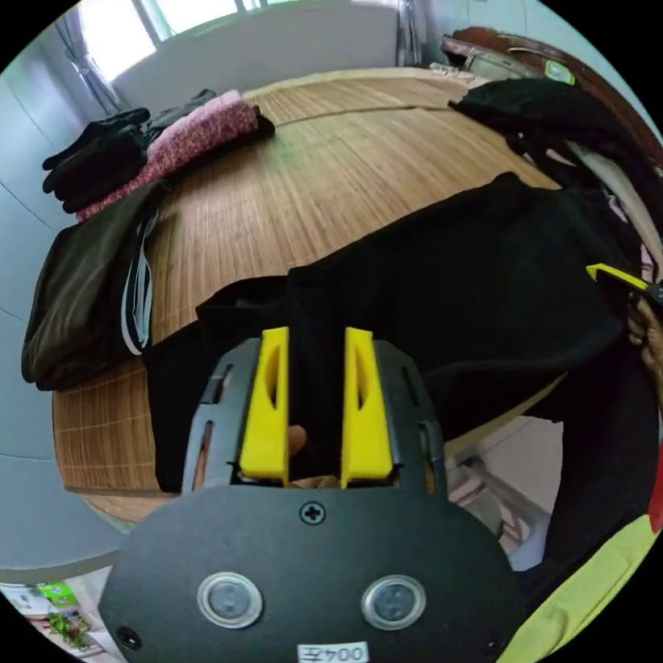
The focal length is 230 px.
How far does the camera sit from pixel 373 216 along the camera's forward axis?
318 millimetres

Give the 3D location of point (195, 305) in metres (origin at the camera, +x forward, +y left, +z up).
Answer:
(0.291, 0.196, 0.039)

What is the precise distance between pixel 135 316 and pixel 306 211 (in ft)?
1.007

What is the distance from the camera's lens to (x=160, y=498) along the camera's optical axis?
194 mm

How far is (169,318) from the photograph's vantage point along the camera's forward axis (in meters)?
0.289

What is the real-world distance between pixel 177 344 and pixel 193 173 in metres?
0.507

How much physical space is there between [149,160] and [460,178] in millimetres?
726

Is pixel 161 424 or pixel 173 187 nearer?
pixel 161 424

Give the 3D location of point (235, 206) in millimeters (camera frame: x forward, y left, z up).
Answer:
(363, 175, 234)

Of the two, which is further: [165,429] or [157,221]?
[157,221]

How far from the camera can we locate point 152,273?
1.090 feet

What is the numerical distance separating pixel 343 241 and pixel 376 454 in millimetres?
290

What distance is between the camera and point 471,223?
289 mm

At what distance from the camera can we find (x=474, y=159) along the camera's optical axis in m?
0.372

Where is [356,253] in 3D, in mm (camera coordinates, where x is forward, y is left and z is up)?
(279, -33, 98)

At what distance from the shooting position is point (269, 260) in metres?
0.305

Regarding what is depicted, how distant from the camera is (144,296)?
0.965ft

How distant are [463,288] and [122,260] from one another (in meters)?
0.493

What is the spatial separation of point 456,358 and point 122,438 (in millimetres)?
462

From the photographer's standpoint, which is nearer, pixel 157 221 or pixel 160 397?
pixel 160 397

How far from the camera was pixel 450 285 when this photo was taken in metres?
0.260
